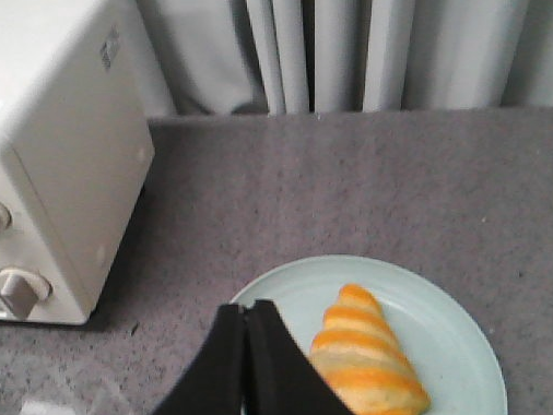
- Compare the depth of point (x=321, y=244) and the striped golden-orange bread located at (x=366, y=362); which is closer to the camera?
- the striped golden-orange bread located at (x=366, y=362)
- Compare the depth of the pale green plate located at (x=458, y=384) and point (x=121, y=269); which is closer to the camera?
- the pale green plate located at (x=458, y=384)
- Compare the depth of point (x=218, y=389) and point (x=227, y=247); which is closer to the camera?
- point (x=218, y=389)
